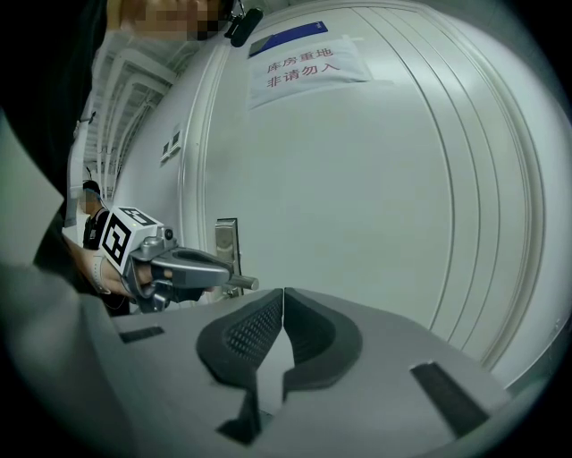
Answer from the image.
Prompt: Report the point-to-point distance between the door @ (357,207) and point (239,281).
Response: 25.5 cm

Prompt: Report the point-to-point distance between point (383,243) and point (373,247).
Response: 2.0 cm

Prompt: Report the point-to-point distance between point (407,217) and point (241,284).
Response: 31.9 cm

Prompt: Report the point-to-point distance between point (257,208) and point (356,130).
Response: 25.6 cm

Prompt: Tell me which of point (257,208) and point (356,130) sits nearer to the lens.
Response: point (356,130)

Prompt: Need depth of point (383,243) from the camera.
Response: 20.3 cm

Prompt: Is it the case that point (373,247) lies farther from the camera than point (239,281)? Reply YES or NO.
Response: NO

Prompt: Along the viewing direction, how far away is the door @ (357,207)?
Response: 21.8 cm

